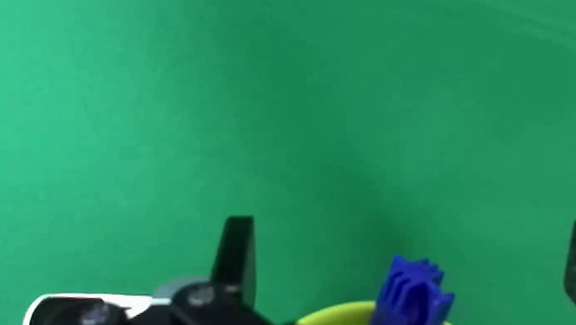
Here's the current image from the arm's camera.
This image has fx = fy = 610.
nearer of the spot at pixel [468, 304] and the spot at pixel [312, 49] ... The spot at pixel [468, 304].
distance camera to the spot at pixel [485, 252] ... 11.0 inches.
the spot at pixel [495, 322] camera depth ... 10.4 inches.
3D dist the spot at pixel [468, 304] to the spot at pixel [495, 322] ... 0.5 inches.
